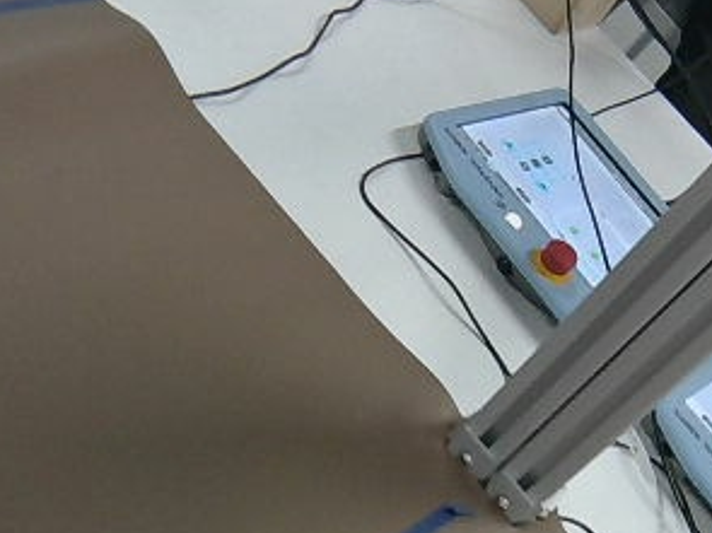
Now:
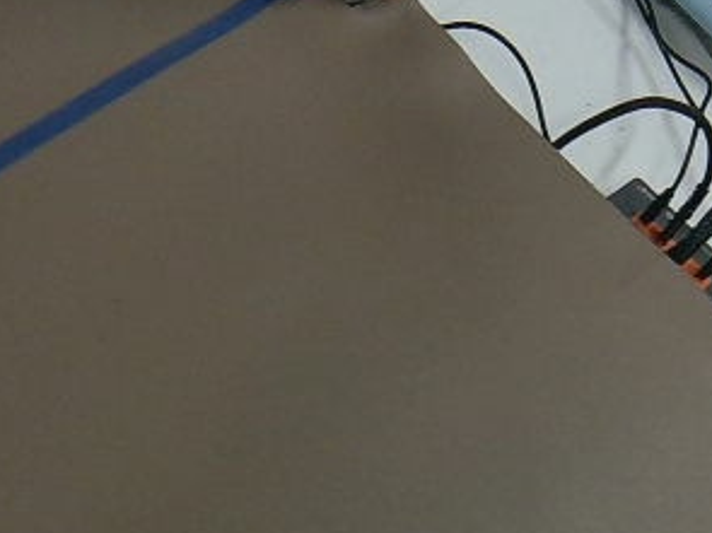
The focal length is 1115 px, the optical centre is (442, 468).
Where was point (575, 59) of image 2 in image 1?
out of view
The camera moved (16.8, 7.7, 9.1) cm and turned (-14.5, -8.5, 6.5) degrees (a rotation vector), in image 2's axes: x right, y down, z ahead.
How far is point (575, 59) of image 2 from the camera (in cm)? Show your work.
Same point in image 1: out of view, so can't triangulate
Depth ≈ 69.5 cm
